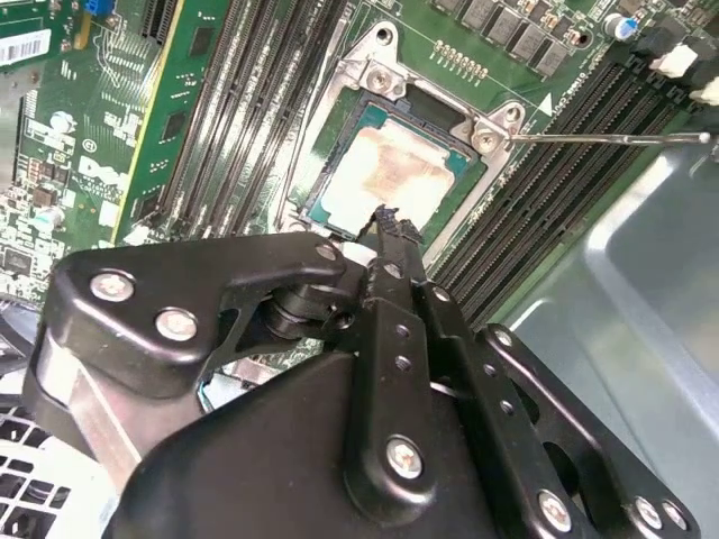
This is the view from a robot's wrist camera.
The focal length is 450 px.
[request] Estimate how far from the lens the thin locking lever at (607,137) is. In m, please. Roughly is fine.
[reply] 0.17 m
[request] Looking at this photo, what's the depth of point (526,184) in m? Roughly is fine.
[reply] 0.18 m
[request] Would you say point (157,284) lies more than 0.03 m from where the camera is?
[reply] yes
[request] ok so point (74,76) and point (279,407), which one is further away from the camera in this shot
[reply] point (74,76)
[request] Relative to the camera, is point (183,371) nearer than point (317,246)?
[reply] yes
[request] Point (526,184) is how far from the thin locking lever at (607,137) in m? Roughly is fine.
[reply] 0.03 m
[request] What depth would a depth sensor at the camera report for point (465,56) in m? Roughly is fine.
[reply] 0.16 m
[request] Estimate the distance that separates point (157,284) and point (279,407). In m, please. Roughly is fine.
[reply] 0.03 m
